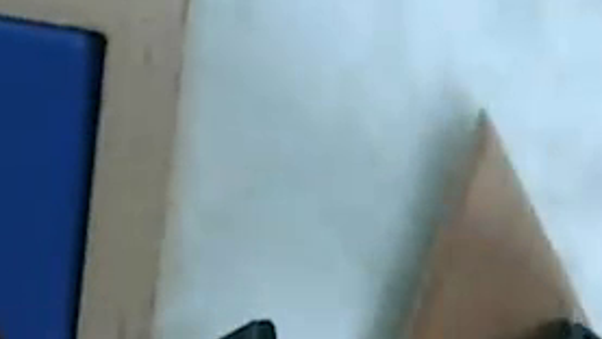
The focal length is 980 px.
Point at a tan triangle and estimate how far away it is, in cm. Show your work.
Position in the image: (481, 287)
Edge pixels: (416, 282), (554, 328)
Size in the image = sqrt((554 - 416)^2 + (328 - 282)^2) = 145 px
Real size: about 1.8 cm
Depth = focal length * real size / size in the image = 980 * 1.8 / 145 = 12.2 cm
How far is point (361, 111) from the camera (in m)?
0.121
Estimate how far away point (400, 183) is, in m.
0.123
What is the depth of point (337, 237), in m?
0.126
